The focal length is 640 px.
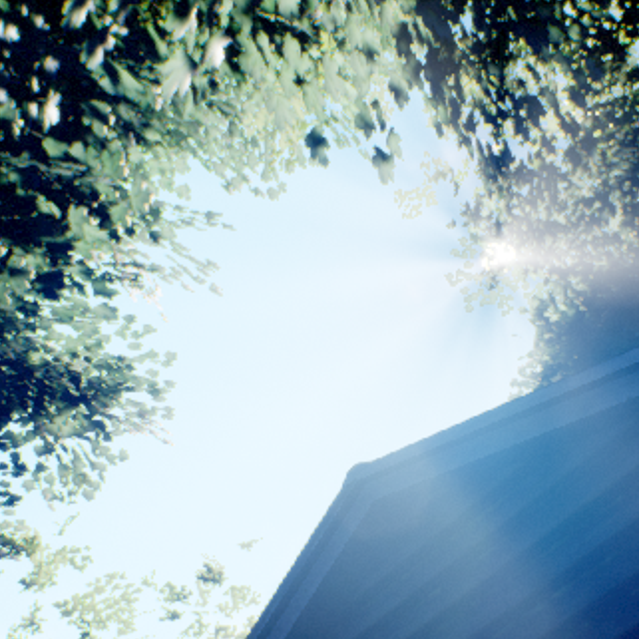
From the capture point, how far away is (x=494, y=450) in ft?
10.9

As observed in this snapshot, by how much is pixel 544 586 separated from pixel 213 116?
16148 mm

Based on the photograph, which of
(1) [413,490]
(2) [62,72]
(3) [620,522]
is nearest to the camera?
(3) [620,522]

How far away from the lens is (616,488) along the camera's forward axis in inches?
128

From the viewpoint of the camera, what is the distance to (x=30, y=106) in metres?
10.8

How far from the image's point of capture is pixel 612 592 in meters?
3.01

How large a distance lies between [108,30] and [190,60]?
1168 mm

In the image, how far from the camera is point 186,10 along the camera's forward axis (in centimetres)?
574

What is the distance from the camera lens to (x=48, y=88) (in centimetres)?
1903

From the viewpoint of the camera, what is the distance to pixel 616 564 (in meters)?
3.06

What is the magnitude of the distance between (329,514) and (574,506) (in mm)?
1497

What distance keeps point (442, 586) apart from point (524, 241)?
1758 centimetres

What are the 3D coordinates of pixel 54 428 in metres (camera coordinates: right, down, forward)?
(-9.20, 4.05, 23.63)

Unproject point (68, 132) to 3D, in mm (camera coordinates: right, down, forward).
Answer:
(-7117, -5198, 21068)

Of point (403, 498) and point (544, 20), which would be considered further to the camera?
point (544, 20)

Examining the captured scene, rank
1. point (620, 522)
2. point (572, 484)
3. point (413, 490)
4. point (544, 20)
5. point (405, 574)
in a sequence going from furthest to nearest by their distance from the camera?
point (544, 20)
point (405, 574)
point (413, 490)
point (572, 484)
point (620, 522)

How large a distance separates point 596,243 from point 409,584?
56.8 ft

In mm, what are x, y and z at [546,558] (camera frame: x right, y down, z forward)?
(1303, 1365, 3352)

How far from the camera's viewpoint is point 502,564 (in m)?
3.53

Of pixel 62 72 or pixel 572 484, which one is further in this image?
pixel 62 72

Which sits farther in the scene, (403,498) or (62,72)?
(62,72)

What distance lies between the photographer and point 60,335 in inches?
934

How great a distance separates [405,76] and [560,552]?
6.90 meters
